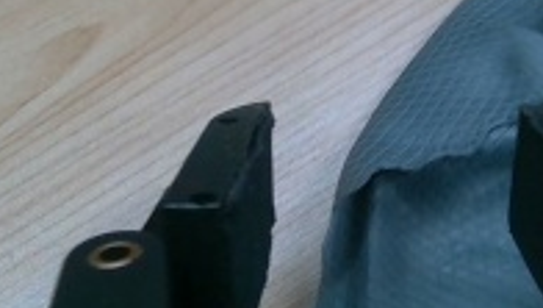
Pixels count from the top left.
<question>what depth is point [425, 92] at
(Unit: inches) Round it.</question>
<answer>about 5 inches</answer>
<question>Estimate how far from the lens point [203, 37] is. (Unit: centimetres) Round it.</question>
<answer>about 16 centimetres</answer>
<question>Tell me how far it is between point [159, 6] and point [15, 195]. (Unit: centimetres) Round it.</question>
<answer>about 6 centimetres</answer>
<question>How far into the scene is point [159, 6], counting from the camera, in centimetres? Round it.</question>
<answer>about 16 centimetres</answer>
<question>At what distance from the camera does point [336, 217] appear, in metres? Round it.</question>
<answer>about 0.13 metres</answer>
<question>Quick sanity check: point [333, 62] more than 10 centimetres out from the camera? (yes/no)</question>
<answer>yes</answer>
